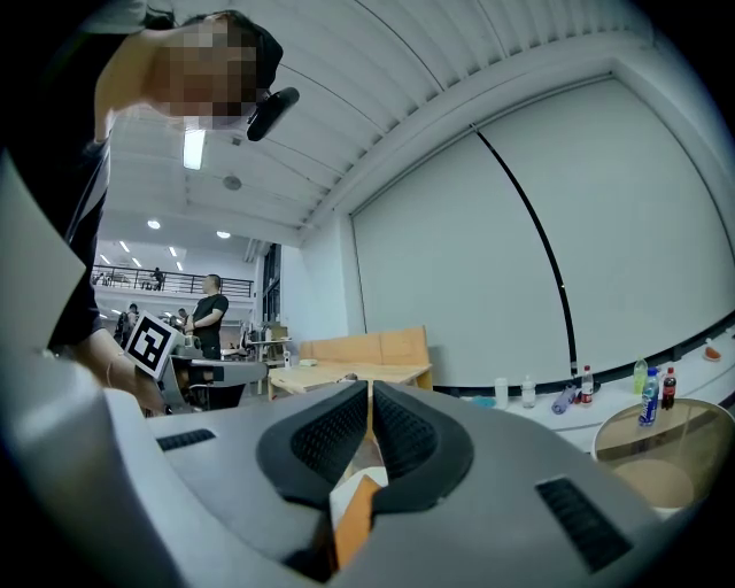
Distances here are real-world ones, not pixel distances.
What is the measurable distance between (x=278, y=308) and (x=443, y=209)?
198.33 inches

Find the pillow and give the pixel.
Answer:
[358, 513]

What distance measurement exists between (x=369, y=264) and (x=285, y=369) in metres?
1.40

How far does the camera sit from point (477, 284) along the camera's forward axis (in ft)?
3.69

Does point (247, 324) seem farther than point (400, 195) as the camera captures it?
Yes

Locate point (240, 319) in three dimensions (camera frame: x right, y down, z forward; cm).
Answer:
(-524.1, 102.6, 615.0)

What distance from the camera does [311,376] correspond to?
1113 mm

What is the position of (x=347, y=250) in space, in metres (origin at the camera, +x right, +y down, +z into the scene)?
(-0.256, -0.538, 2.075)

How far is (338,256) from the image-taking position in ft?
6.69

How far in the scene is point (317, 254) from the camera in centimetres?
245.8

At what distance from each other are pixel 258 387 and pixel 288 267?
2.33 metres

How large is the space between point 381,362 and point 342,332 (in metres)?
0.64

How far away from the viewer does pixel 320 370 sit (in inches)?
52.45

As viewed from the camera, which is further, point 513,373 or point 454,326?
point 454,326

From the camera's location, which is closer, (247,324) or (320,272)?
(320,272)

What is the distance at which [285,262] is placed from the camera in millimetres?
3627

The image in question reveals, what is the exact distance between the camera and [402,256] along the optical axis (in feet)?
5.34

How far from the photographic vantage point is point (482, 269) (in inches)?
43.36
